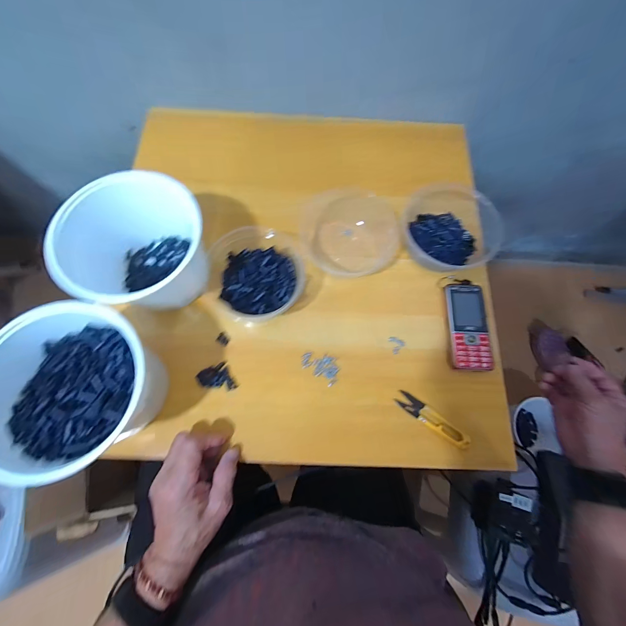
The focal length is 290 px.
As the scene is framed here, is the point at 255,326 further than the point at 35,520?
No

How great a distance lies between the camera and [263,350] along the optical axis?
0.416 m

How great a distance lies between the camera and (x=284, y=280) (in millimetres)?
411

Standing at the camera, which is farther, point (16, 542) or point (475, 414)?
point (16, 542)

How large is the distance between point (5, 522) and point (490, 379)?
2.802 ft

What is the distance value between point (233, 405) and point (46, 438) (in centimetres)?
19.1

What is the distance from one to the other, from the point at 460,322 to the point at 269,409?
0.299 m

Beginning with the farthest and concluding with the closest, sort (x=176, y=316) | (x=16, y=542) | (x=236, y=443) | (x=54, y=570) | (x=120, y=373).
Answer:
1. (x=54, y=570)
2. (x=16, y=542)
3. (x=176, y=316)
4. (x=236, y=443)
5. (x=120, y=373)

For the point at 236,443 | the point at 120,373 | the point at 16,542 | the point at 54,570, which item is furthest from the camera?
the point at 54,570

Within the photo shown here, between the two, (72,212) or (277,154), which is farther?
(277,154)

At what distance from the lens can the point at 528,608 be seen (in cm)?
47.3

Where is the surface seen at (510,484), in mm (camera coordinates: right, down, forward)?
(373, 326, 541)

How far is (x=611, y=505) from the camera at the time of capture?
34.6cm

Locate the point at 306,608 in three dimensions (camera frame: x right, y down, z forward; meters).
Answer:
(-0.006, 0.242, 0.233)

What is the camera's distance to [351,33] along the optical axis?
2.152 ft

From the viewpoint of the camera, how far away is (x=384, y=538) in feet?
1.197

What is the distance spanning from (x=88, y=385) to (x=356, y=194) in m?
0.438

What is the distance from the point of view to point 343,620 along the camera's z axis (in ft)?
0.755

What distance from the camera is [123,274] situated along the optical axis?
16.69 inches

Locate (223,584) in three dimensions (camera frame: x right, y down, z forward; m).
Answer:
(-0.098, 0.297, 0.313)

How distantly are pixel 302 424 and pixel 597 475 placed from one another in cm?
37.5

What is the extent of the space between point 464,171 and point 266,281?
401 millimetres

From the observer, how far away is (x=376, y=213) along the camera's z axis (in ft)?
1.474
